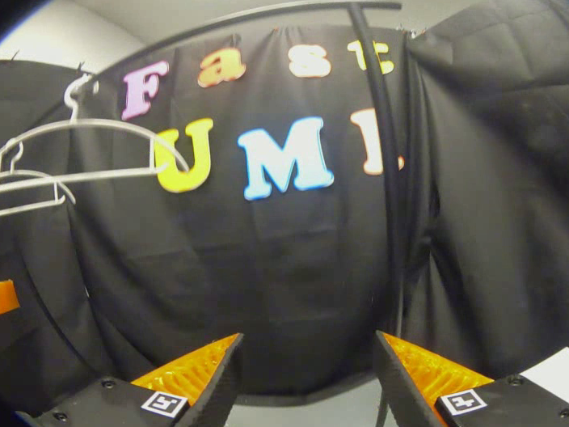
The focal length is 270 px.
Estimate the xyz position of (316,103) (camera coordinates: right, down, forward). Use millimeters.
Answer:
(119, -507, 957)

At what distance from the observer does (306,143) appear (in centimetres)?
95.1

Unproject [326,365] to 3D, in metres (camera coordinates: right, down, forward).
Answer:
(0.171, 0.773, 0.957)

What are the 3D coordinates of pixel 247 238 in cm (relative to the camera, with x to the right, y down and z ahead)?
(-14.2, 10.6, 97.9)

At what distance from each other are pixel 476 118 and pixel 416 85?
0.386 meters

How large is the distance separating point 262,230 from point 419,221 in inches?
24.09

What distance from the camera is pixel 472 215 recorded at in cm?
68.5

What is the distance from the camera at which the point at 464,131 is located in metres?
0.696

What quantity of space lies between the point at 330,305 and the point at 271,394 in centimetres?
64.1

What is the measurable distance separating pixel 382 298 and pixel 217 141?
1008mm

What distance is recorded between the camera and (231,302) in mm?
962

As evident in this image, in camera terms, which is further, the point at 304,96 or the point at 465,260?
the point at 304,96

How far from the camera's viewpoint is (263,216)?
0.970 metres

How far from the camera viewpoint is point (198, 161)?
1.016 meters

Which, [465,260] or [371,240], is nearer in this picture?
[465,260]

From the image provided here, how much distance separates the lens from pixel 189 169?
102.9cm

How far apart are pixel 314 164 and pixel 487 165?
2.054ft

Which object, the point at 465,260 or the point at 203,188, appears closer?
the point at 465,260

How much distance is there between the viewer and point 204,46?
3.188 feet

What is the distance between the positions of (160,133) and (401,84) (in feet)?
3.573

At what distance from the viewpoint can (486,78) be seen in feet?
1.683
